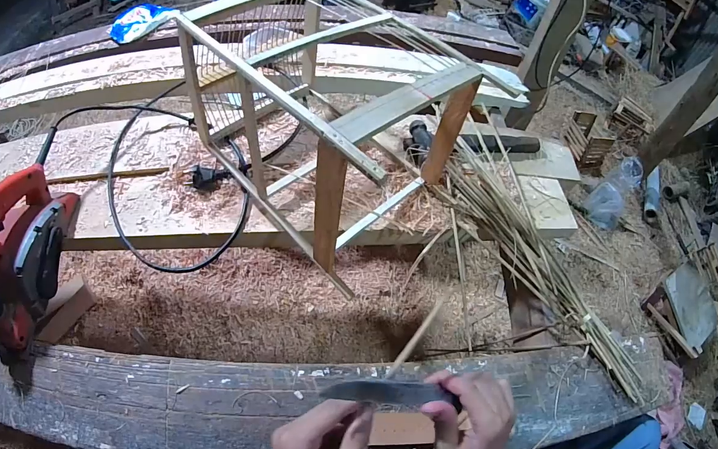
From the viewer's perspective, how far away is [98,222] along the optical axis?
1.528 ft

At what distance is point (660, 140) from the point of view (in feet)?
4.308

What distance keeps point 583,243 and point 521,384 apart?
112.9 cm

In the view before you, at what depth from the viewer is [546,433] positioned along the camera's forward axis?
37.0 centimetres

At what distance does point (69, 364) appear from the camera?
33.4 cm

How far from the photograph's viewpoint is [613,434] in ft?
1.362

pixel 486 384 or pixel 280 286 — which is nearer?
pixel 486 384

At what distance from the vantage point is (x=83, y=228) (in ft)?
1.496

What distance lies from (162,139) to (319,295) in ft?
1.697

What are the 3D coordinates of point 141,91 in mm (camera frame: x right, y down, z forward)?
(-444, -277, 636)

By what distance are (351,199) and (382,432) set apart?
0.316 meters

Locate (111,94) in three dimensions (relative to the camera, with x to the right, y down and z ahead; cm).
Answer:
(-51.4, -28.0, 62.1)

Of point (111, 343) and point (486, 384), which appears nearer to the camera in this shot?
point (486, 384)

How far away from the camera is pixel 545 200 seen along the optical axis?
0.600 m

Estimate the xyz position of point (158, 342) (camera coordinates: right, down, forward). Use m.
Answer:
(-0.454, 0.257, 0.724)

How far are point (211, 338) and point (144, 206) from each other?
0.396 metres

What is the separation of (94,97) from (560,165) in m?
0.971

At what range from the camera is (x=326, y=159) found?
294mm

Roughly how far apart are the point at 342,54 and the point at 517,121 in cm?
76.1

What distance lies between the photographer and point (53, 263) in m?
0.377
